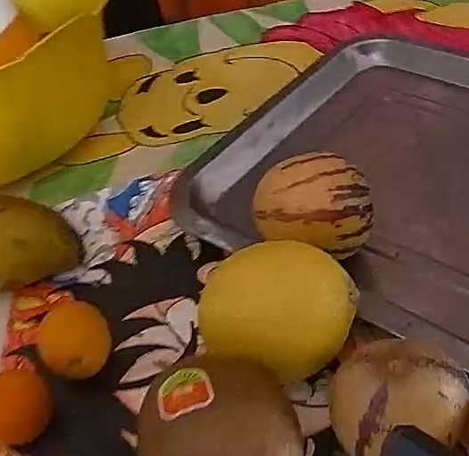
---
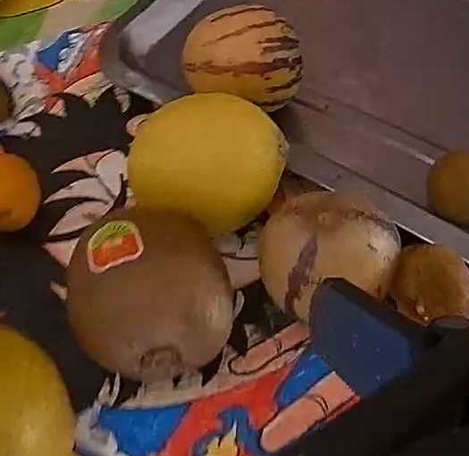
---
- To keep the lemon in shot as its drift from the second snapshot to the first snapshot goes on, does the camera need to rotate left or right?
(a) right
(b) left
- (a)
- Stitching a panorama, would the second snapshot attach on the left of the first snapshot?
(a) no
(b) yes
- (a)
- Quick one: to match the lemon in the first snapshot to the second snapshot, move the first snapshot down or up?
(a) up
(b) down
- (a)
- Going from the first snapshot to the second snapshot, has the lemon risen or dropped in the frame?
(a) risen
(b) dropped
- (a)
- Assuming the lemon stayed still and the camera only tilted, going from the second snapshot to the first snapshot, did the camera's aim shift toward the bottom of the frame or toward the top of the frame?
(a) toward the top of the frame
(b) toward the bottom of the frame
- (a)
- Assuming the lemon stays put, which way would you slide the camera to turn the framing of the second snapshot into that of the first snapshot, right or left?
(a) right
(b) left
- (b)
